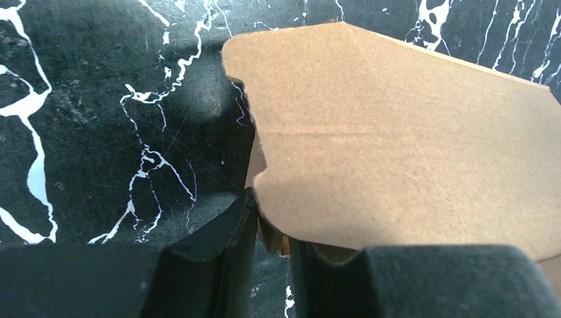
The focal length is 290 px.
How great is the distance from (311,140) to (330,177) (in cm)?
1.3

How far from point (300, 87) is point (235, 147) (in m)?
0.074

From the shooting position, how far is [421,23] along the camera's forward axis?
18.2 cm

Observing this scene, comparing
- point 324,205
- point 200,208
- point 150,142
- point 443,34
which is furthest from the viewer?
point 443,34

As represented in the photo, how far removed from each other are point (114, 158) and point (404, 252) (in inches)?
5.33

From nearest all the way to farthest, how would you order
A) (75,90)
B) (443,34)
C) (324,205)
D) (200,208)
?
(324,205) < (75,90) < (200,208) < (443,34)

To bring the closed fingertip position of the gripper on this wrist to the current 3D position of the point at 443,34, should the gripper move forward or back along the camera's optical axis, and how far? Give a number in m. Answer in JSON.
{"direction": "forward", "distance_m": 0.044}

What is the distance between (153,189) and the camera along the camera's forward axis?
0.484 ft

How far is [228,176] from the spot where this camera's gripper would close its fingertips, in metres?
0.030

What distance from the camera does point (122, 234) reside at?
15.0cm

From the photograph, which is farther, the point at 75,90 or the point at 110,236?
the point at 110,236

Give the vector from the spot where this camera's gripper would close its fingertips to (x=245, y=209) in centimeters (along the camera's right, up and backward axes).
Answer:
(-0.9, -0.1, 3.6)

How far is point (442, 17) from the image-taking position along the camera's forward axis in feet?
0.615

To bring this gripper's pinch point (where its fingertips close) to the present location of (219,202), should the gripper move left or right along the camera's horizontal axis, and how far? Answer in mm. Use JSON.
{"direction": "left", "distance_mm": 31}

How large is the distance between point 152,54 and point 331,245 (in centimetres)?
10.7

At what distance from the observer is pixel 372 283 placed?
33 millimetres

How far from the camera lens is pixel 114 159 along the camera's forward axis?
0.134 metres

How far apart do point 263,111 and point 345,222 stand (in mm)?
41

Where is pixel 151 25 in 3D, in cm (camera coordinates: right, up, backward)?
(-5.2, 5.7, -11.9)

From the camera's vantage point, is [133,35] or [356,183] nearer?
[356,183]

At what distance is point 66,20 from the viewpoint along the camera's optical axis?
0.349ft

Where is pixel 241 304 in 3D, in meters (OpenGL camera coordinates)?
(-0.011, -0.046, -0.092)

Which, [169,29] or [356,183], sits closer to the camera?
[356,183]

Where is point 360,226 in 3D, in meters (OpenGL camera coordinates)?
(0.023, -0.018, -0.079)

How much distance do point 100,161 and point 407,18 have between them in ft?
0.625

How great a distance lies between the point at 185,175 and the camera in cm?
15.2

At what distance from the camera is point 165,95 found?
0.132 metres
